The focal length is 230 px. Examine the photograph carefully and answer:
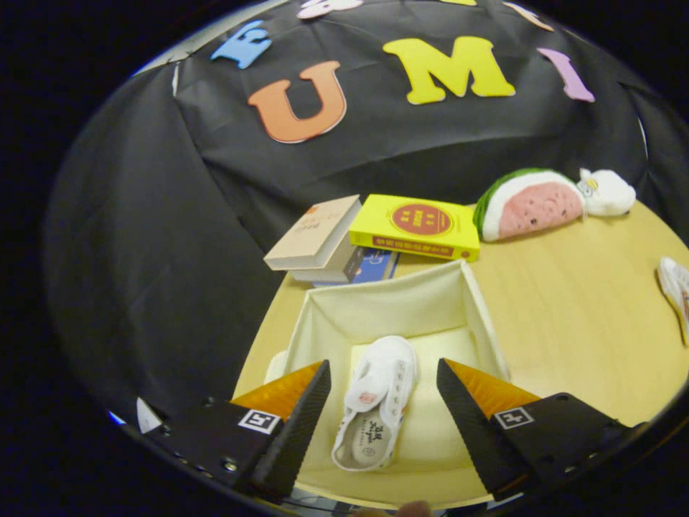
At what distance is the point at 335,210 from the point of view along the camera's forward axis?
58.9 cm

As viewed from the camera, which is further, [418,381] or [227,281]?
[227,281]

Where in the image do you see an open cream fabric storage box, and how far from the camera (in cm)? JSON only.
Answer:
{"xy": [478, 309], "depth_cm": 17.6}

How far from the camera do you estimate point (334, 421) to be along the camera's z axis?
0.227 metres

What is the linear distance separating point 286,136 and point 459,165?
1.848ft

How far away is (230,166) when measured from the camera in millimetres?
711

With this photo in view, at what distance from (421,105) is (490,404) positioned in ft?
2.440

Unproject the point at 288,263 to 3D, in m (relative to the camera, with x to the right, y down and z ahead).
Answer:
(-0.120, 0.011, 0.487)

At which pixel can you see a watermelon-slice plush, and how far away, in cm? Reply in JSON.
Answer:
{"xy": [527, 203], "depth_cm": 34.6}

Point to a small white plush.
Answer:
[608,192]

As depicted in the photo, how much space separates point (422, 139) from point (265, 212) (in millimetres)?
616

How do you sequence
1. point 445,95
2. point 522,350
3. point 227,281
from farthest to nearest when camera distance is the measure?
point 227,281 → point 445,95 → point 522,350

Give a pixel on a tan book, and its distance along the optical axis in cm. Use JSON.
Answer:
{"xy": [312, 230], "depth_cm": 53.5}

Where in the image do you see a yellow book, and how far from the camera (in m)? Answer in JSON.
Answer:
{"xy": [415, 225], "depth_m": 0.450}

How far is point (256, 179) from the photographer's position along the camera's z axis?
0.740 meters

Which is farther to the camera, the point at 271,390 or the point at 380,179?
the point at 380,179

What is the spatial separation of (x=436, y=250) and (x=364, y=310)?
0.762ft

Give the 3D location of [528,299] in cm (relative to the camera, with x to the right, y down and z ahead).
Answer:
(29.7, 7.9, 28.5)

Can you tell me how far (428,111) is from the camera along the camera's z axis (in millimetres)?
507

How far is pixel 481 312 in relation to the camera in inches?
6.65

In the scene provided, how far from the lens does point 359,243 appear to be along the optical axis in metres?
0.486

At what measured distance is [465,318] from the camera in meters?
0.268
